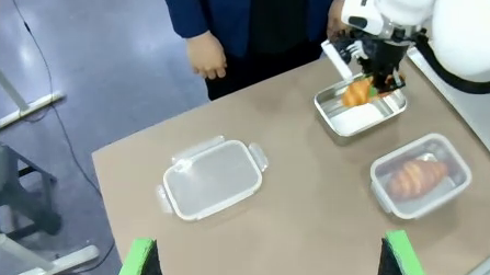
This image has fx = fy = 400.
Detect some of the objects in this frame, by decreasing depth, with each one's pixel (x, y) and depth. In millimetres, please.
- metal container: [343, 124]; 863 mm
- clear plastic container: [206, 179]; 795 mm
- clear plastic container: [422, 175]; 762 mm

